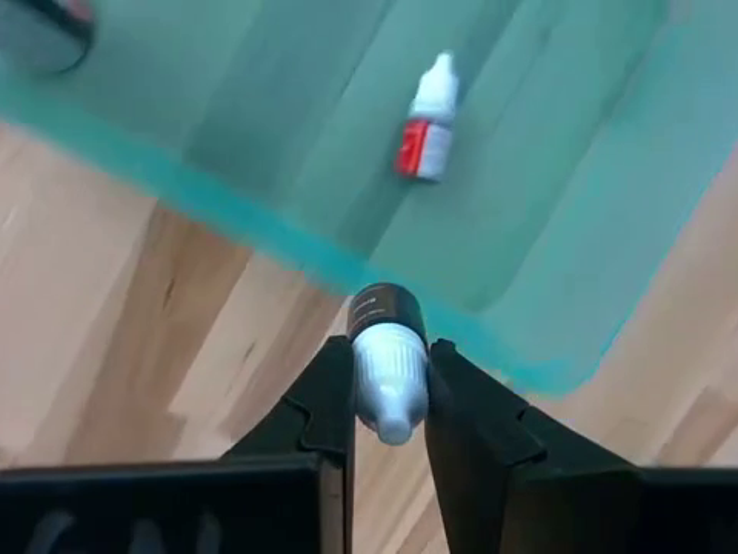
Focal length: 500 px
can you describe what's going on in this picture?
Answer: a black gripper is holding a small dark bottle with a white cap near the edge of a see-through teal-green tray. another little bottle with a red and white label is lying in the tray, and part of a dark object shows in the top left corner. it all sits on a striped wooden surface.
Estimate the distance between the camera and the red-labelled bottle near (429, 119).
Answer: 0.187 m.
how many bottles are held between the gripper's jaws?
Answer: there's just one bottle in the jaws.
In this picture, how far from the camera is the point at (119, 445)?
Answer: 0.218 m.
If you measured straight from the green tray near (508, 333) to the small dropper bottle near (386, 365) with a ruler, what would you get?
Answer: 0.152 m.
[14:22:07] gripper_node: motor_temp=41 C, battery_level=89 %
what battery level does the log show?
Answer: the log shows the battery level at 89 %.
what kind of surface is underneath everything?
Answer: a light and dark striped wooden surface
